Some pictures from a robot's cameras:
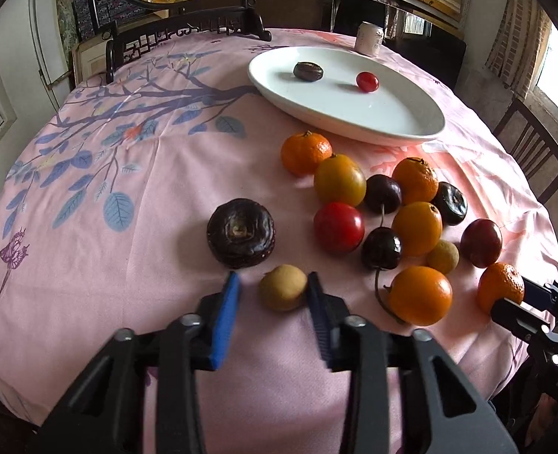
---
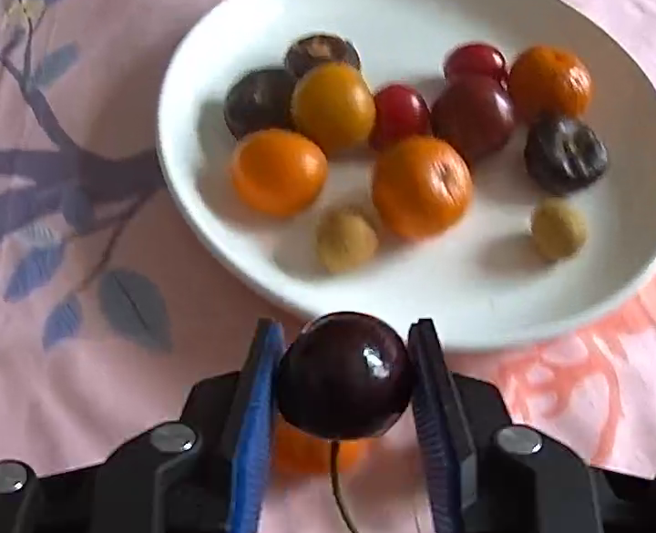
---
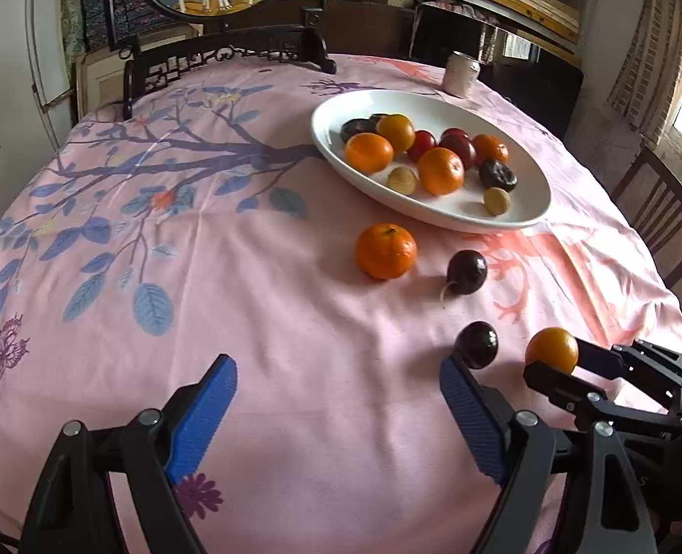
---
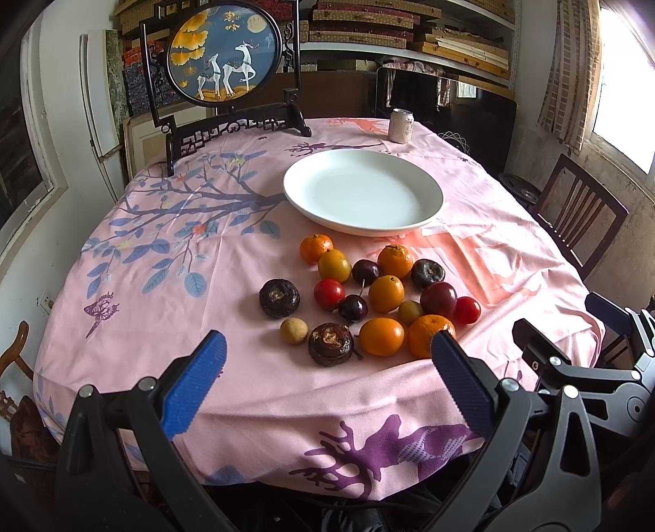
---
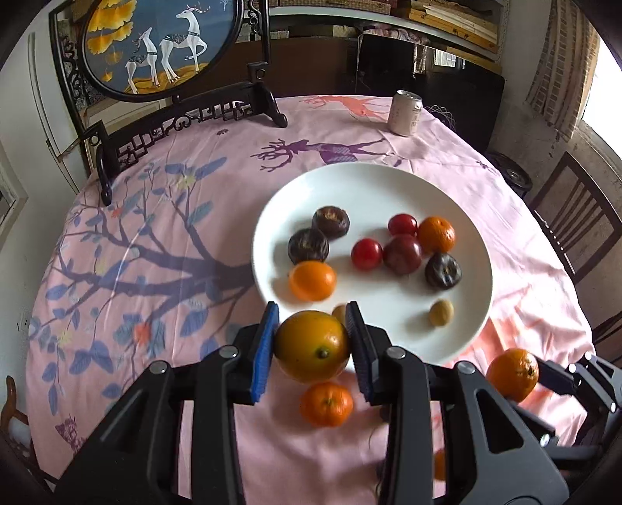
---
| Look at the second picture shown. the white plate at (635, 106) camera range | 26 cm |
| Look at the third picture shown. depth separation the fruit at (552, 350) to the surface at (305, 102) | 20 cm |
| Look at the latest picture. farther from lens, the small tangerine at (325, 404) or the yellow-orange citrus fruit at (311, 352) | the small tangerine |
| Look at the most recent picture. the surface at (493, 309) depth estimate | 21 cm |
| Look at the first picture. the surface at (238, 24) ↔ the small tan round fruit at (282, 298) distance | 63 cm |
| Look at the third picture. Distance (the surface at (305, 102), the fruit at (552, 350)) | 38 cm |
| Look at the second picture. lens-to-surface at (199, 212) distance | 21 cm |
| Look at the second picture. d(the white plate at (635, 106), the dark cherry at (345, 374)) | 24 cm |
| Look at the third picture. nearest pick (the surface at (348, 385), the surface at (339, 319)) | the surface at (348, 385) |
